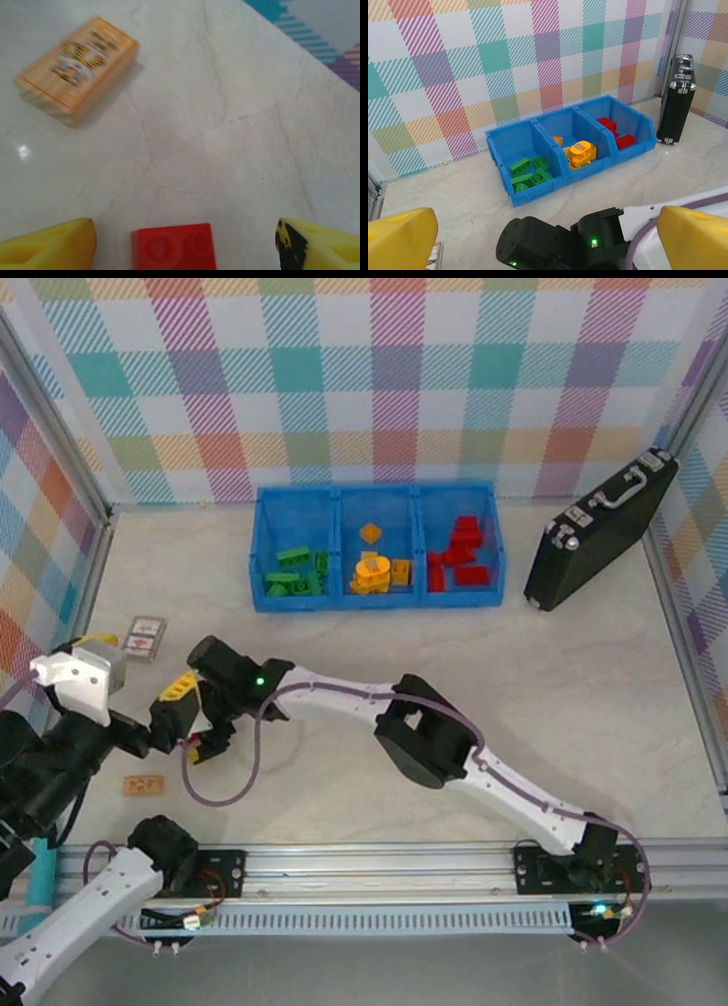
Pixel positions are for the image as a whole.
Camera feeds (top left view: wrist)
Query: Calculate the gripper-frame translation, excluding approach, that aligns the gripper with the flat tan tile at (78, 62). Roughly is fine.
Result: Left: 2in, then up: 2in.
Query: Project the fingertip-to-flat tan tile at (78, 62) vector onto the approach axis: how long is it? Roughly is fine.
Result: 2in.
